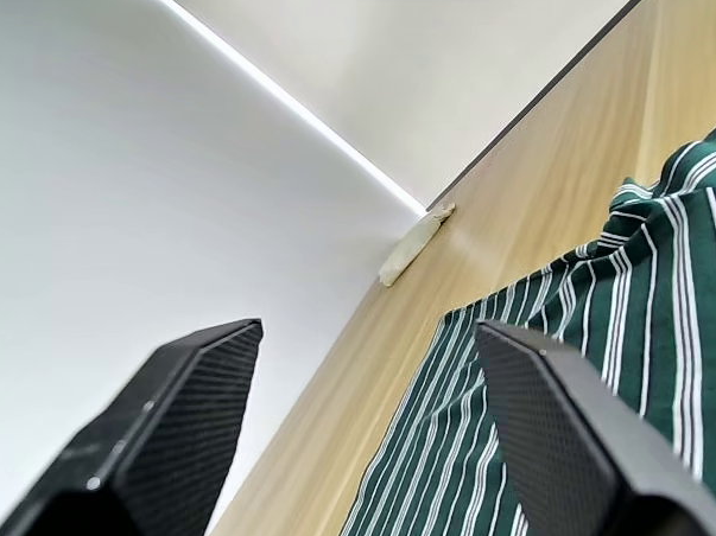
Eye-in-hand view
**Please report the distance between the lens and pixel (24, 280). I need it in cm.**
It's 53.4 centimetres away.

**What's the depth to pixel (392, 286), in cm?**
The camera is 71.9 centimetres from pixel (392, 286).

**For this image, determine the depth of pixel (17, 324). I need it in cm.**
Pixel (17, 324) sits about 50.9 centimetres away.

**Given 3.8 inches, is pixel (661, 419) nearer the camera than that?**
No

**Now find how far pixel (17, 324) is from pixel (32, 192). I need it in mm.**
My estimate is 219 millimetres.

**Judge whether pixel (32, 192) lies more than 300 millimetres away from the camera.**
Yes

